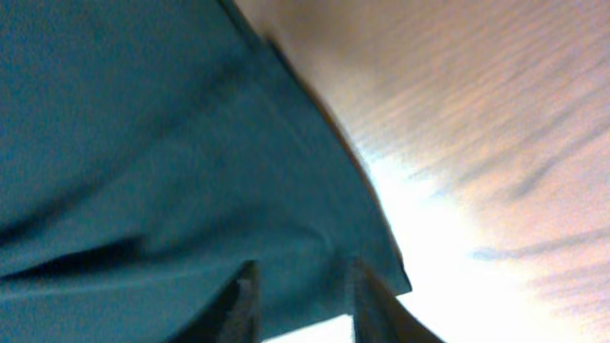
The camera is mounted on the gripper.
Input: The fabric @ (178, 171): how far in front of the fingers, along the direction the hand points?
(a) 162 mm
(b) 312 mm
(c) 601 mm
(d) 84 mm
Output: d
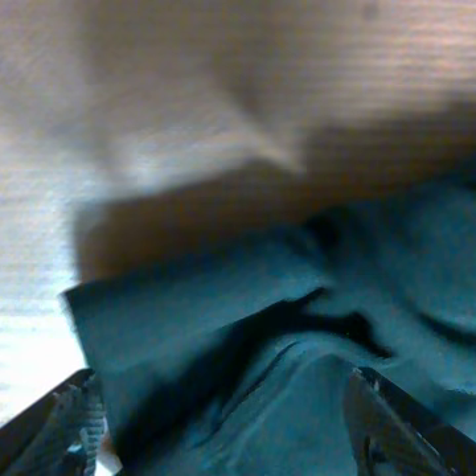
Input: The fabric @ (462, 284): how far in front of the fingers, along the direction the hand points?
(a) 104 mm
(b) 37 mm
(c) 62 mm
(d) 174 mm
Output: b
